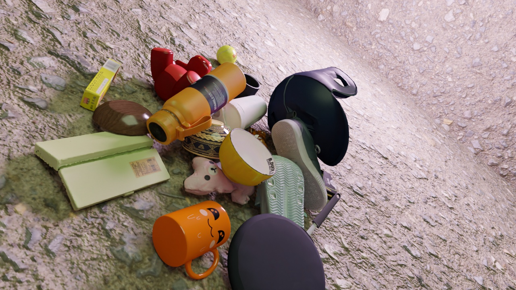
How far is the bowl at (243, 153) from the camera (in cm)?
71.2
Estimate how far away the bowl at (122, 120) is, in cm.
70.6
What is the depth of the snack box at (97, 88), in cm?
75.1
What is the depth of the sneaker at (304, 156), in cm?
86.9
